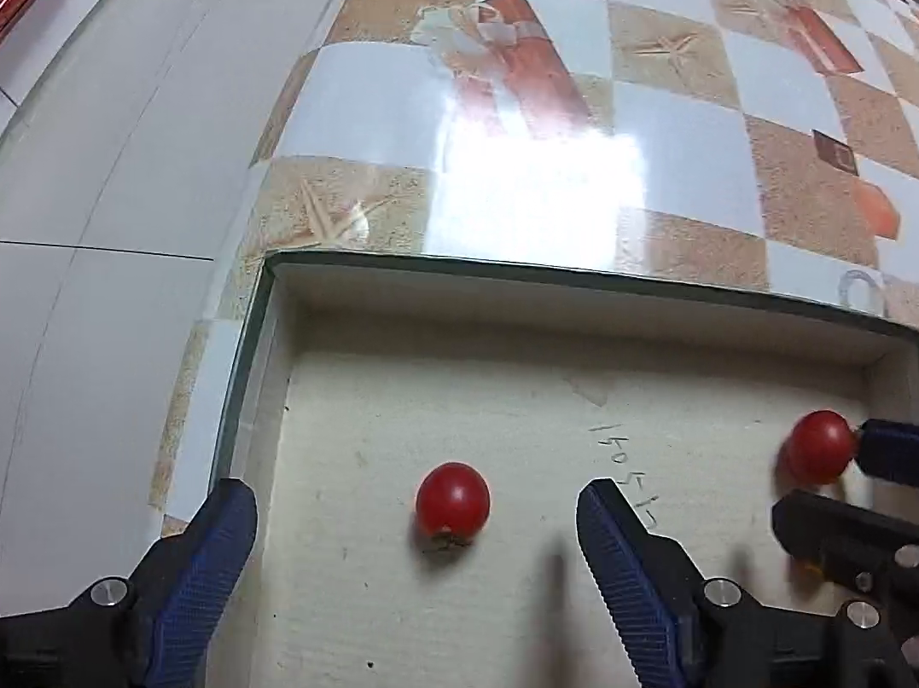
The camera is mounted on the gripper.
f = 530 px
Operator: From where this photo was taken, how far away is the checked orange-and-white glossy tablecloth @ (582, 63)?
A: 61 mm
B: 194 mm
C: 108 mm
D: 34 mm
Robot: B
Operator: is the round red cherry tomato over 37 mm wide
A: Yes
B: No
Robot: B
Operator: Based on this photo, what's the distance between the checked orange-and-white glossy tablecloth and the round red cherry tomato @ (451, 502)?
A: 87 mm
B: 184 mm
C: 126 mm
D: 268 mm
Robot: B
